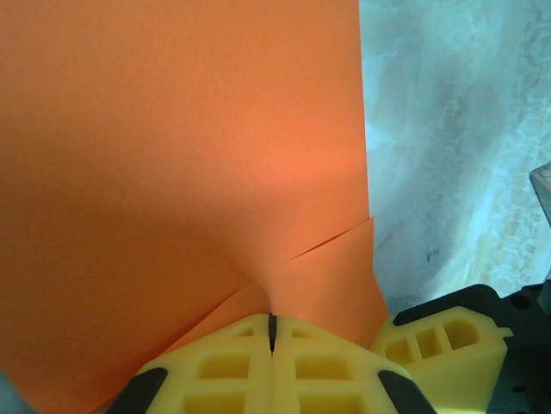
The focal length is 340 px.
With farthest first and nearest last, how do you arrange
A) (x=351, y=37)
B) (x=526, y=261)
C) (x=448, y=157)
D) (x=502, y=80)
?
(x=526, y=261)
(x=502, y=80)
(x=448, y=157)
(x=351, y=37)

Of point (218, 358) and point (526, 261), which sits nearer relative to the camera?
point (218, 358)

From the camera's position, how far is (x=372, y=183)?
0.385ft

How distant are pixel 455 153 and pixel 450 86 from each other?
0.110 ft

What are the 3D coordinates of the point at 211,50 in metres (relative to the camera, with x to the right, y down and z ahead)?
(-0.012, -0.032, 0.067)

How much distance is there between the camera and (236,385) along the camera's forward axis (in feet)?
0.194

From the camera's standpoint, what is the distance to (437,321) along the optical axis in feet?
0.419

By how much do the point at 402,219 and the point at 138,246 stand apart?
10.9 cm

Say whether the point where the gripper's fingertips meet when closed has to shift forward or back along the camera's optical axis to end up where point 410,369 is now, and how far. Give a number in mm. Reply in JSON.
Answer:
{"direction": "forward", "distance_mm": 27}

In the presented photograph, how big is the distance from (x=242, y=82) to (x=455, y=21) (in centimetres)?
11.1

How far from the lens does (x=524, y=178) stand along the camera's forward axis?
27.1cm

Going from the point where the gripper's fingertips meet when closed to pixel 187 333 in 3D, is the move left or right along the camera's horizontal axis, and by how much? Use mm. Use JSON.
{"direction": "left", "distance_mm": 20}

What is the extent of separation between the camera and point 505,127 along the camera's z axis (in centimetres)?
20.8

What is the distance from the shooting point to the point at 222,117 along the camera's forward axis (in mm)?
72

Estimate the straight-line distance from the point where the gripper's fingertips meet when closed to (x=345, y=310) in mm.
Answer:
38

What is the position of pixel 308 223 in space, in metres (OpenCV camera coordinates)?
(0.011, 0.004, 0.099)

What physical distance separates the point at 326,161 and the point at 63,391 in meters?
0.081

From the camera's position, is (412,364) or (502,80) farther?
(502,80)

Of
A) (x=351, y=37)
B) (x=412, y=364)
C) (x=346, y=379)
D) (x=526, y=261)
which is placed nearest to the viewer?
(x=346, y=379)

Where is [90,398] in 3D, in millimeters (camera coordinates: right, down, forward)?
(-35, 37, 65)

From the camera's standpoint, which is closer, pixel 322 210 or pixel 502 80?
pixel 322 210

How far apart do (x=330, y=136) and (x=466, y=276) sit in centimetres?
17.6

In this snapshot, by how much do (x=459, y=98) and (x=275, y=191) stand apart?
11.5 cm

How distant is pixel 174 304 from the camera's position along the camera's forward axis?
0.074 metres

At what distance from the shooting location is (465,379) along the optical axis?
0.118 meters

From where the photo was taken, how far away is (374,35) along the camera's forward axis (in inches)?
3.95

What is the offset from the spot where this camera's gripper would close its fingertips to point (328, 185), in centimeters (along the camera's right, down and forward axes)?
(1.7, -4.2, 0.7)
